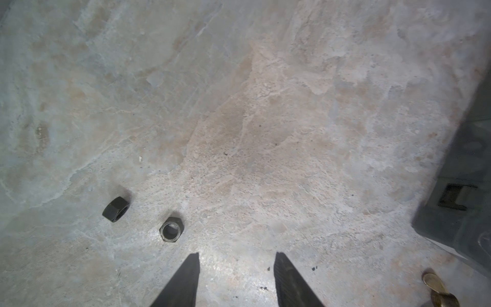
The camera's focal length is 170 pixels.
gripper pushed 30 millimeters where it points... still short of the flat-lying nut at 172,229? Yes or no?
Yes.

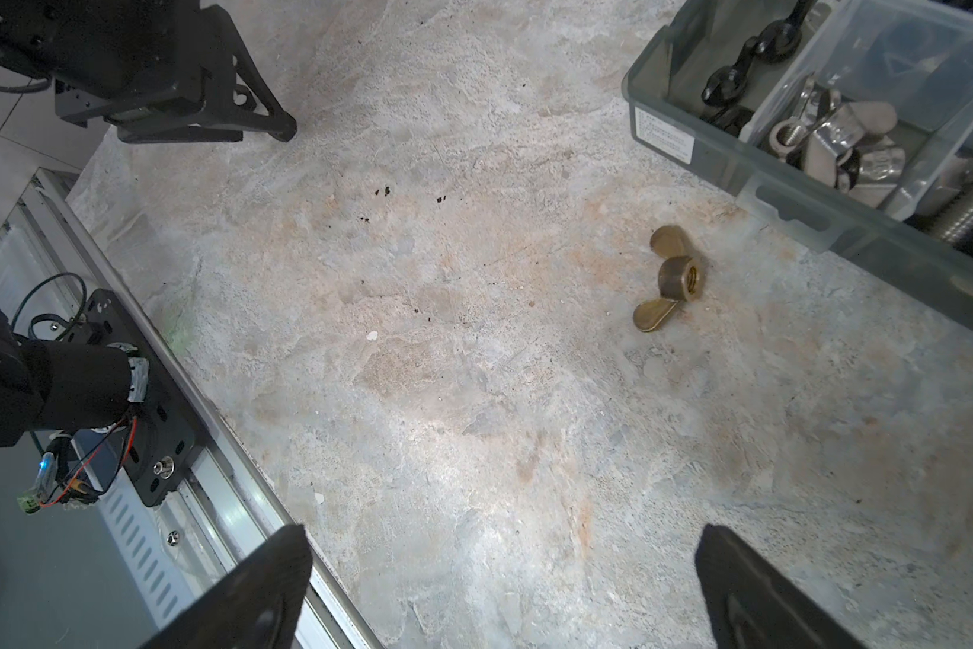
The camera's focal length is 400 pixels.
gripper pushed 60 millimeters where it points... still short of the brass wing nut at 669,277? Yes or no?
Yes.

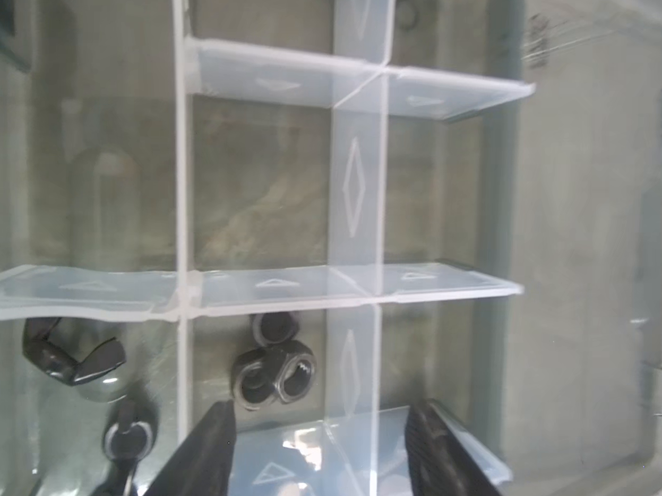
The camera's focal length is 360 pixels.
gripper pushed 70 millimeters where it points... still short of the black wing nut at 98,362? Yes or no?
No.

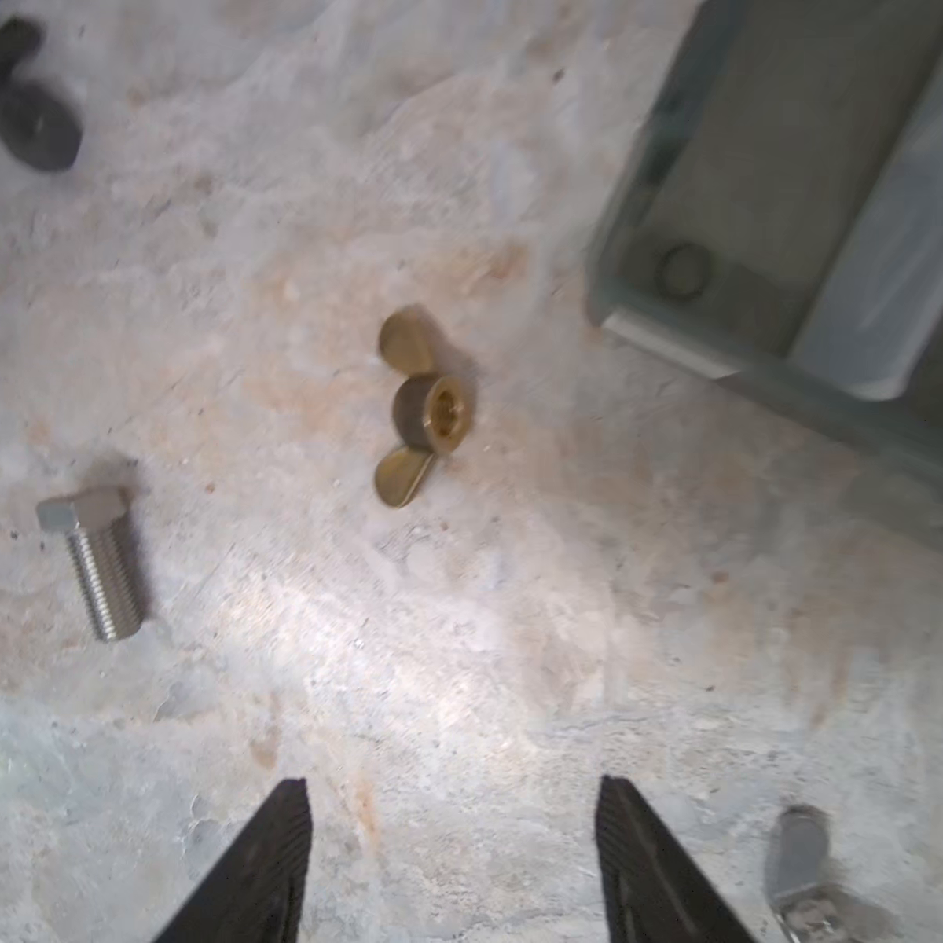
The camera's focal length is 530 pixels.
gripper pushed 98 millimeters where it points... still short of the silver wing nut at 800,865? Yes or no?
No.

